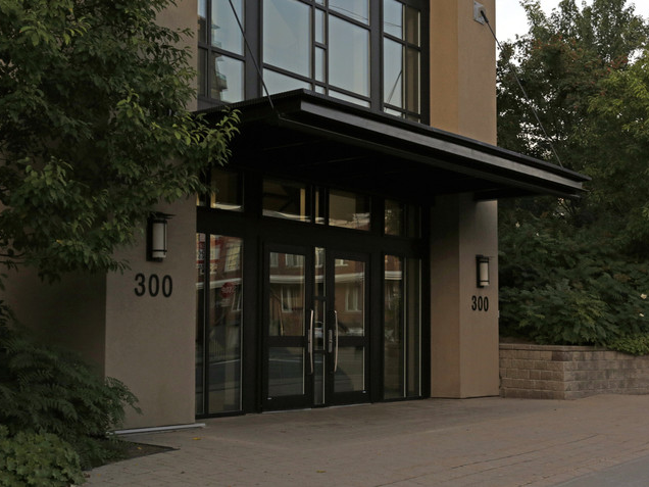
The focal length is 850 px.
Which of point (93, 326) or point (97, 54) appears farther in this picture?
point (93, 326)

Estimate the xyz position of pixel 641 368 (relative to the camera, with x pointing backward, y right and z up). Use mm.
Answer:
(-15438, 5728, -2251)

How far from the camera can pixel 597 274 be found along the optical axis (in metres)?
17.0

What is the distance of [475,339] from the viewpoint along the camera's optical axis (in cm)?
1476

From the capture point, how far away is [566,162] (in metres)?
24.9

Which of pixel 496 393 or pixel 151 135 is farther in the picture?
pixel 496 393

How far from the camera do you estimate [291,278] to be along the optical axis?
12.3 meters

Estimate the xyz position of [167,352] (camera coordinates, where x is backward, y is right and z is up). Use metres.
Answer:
(-9.94, -1.82, -1.27)

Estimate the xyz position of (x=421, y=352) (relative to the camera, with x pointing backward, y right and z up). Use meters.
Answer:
(-14.66, 1.67, -1.87)

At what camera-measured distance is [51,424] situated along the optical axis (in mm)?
7367

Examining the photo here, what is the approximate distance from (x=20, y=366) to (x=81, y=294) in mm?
2114

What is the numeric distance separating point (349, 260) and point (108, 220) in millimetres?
5520

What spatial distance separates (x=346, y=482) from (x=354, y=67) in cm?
799

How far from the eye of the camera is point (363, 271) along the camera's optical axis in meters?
13.6

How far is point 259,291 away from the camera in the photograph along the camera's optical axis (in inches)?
464

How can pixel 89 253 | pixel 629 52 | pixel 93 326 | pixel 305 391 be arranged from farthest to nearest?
pixel 629 52 → pixel 305 391 → pixel 93 326 → pixel 89 253

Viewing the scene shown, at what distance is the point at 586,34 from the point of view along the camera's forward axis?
31219 millimetres

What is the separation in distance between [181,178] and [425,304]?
7678 mm

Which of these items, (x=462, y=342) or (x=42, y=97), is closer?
(x=42, y=97)

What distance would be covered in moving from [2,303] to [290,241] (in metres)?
4.58

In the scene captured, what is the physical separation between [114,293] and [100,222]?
1.56 meters

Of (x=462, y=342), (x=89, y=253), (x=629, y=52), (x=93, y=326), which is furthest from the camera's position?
(x=629, y=52)

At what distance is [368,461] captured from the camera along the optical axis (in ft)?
26.0
